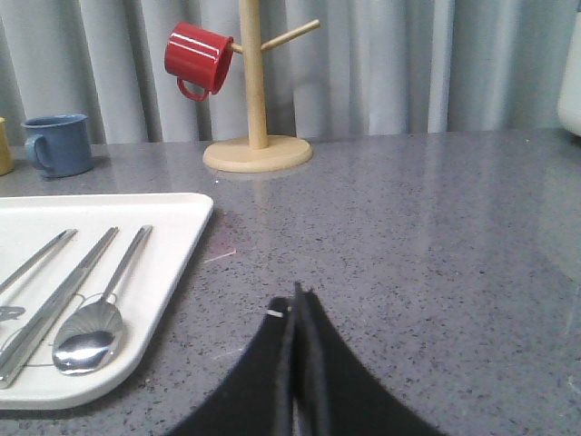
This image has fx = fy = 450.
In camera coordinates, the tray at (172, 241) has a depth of 378 millimeters.
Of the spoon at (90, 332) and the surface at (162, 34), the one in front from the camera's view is the spoon at (90, 332).
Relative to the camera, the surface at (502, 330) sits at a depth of 257 millimeters.
